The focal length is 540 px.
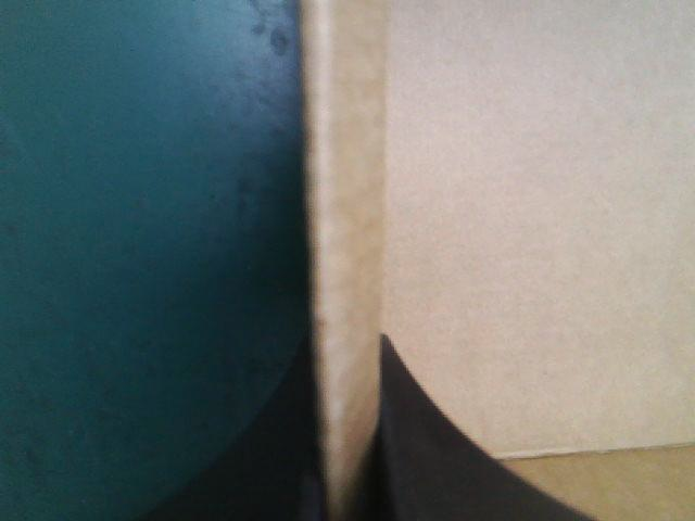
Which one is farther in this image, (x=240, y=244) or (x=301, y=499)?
(x=240, y=244)

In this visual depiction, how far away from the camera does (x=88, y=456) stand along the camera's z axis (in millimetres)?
178

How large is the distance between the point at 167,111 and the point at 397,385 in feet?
0.35

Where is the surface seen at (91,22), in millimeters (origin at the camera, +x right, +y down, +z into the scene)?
(-68, -57, 147)

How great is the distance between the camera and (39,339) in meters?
0.17

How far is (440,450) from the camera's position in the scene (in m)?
0.07

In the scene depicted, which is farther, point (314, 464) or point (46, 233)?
point (46, 233)

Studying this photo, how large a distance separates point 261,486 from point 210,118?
0.374ft

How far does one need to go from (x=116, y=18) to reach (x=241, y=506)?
13.4 centimetres

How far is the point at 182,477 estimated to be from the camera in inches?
7.12

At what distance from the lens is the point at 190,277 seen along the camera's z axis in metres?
0.17

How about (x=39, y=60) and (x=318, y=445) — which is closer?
(x=318, y=445)

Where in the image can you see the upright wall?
[348,216]

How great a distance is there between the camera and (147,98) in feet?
0.50

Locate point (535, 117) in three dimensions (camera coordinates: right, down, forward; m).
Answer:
(0.058, -0.035, 0.162)

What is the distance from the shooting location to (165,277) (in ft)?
0.54

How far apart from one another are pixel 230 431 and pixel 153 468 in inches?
1.11

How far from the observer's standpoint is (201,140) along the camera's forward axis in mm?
156
